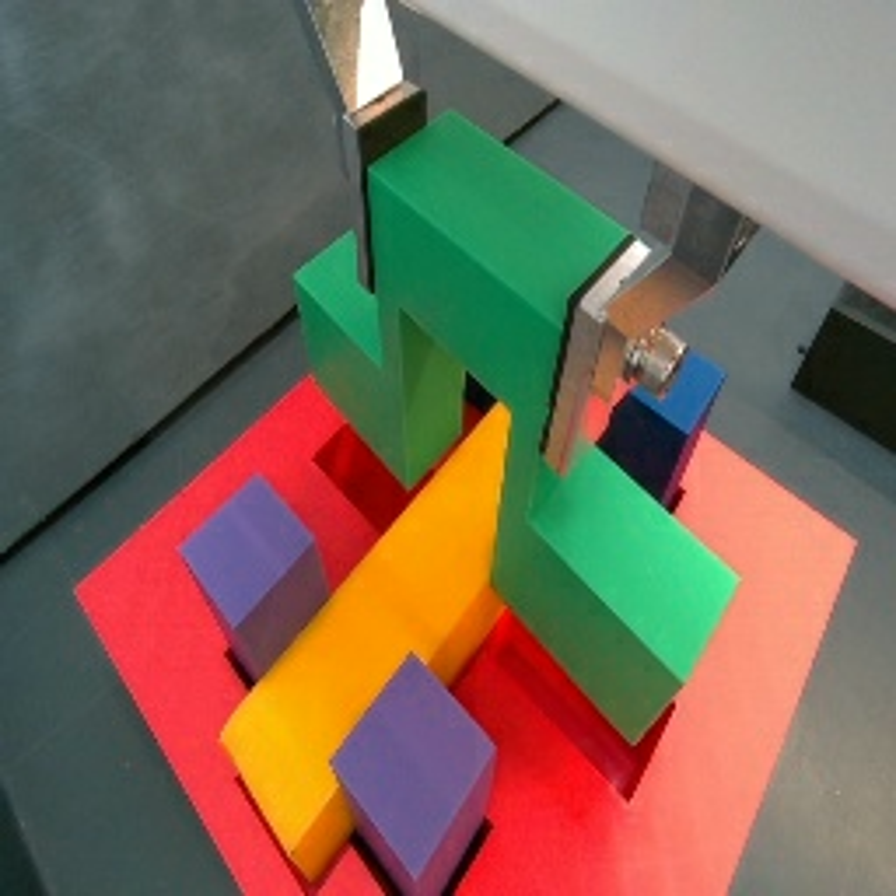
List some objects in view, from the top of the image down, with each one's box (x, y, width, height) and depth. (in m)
1. blue block: [598, 350, 126, 158]; 0.197 m
2. red board: [77, 382, 777, 514]; 0.178 m
3. yellow block: [220, 406, 288, 476]; 0.189 m
4. purple block: [178, 476, 151, 203]; 0.163 m
5. purple block: [332, 654, 165, 242]; 0.134 m

